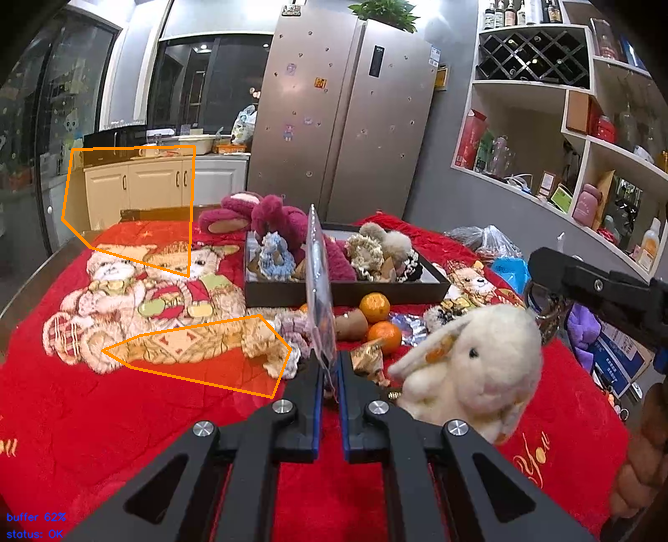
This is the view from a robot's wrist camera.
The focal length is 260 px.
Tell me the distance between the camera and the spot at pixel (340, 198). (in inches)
52.2 in
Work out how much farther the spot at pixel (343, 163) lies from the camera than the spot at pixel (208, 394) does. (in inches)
40.1 in
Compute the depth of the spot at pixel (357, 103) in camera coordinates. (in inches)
40.8 in
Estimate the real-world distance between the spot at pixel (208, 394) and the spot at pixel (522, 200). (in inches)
42.4 in
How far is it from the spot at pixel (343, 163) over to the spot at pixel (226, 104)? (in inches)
48.4 in
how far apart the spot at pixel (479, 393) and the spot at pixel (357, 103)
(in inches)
53.3 in
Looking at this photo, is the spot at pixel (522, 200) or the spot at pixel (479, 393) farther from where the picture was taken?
The spot at pixel (522, 200)
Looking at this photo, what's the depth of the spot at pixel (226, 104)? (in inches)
60.1 in
